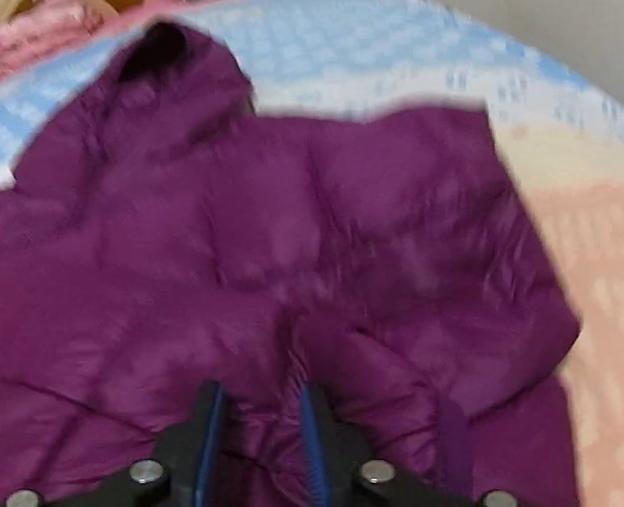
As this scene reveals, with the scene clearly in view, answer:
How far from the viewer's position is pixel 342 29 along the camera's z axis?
53.6 cm

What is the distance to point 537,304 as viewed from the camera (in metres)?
0.131

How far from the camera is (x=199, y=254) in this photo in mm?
185

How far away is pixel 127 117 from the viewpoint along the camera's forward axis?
1.138 ft

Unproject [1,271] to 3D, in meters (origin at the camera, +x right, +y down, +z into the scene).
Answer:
(-0.177, 0.006, 0.188)

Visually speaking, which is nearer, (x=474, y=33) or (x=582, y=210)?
(x=582, y=210)

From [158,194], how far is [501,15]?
6.206 ft

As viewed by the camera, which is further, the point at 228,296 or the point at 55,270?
the point at 55,270

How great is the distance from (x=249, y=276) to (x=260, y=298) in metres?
0.019

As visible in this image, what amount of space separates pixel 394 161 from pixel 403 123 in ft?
0.092

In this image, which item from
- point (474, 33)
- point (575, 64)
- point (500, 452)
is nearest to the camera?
point (500, 452)

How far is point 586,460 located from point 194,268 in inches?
7.04

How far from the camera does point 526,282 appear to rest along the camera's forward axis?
0.136 meters

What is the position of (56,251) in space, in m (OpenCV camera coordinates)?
(-0.142, -0.004, 0.200)

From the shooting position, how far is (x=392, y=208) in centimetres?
16.3

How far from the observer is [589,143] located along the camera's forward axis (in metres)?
0.261

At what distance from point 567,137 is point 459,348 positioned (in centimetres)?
24.2

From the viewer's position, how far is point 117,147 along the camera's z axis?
0.293m

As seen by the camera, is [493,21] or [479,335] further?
[493,21]

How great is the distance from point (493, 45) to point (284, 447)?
1.813ft

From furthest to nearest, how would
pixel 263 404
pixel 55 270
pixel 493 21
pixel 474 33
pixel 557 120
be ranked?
1. pixel 493 21
2. pixel 474 33
3. pixel 557 120
4. pixel 55 270
5. pixel 263 404

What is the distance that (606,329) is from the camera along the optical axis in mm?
147

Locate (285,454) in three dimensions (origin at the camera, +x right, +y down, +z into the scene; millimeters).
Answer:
(-7, 59, 111)
